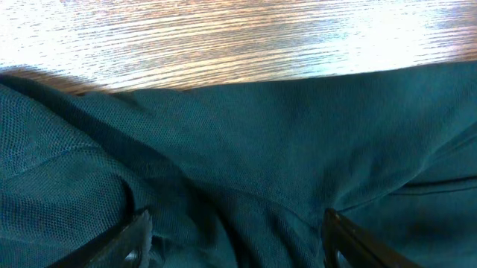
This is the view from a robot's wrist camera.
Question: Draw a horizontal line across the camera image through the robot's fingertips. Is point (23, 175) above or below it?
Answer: In the camera image, point (23, 175) is above the robot's fingertips.

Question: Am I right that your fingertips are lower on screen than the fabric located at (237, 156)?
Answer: Yes.

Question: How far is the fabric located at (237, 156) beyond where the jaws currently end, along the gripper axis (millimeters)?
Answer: Around 50 millimeters to go.

